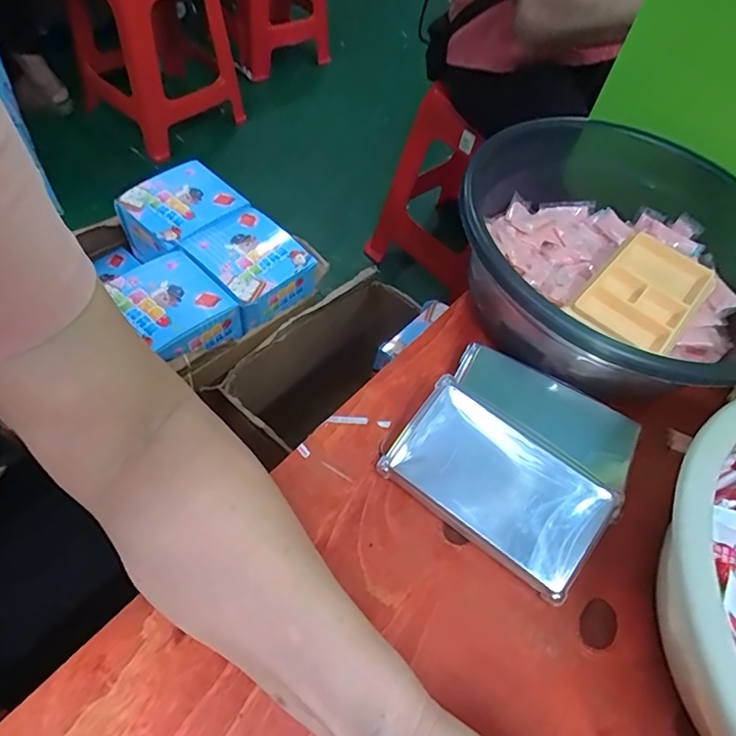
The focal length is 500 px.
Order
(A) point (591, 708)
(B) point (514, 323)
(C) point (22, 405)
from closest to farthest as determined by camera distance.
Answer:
(C) point (22, 405)
(A) point (591, 708)
(B) point (514, 323)

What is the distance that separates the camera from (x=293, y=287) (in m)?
0.803

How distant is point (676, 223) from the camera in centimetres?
45.9

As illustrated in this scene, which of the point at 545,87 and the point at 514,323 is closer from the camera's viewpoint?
the point at 514,323

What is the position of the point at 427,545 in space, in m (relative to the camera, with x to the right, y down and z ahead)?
(0.038, 0.116, 0.327)

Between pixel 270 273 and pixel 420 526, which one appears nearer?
pixel 420 526

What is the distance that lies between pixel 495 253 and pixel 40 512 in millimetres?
552

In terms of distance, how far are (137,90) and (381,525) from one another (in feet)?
4.931

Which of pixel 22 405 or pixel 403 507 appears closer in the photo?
pixel 22 405

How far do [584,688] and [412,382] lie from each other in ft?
0.726

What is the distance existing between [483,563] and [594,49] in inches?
28.71

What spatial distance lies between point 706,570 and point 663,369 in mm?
114

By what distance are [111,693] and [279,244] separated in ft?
2.161

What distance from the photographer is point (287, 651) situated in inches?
9.05

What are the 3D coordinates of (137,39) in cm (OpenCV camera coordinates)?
(-58.8, -83.8, 128.6)

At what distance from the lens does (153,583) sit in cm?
26.4

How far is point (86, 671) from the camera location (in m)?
0.265

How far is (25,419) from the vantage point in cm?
25.3

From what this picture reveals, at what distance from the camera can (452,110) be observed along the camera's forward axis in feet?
3.249

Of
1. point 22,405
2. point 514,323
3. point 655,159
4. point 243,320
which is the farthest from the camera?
point 243,320

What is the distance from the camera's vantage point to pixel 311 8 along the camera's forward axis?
5.820ft

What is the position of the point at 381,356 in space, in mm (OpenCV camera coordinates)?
(21, -17, 779)

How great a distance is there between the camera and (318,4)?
1761 mm
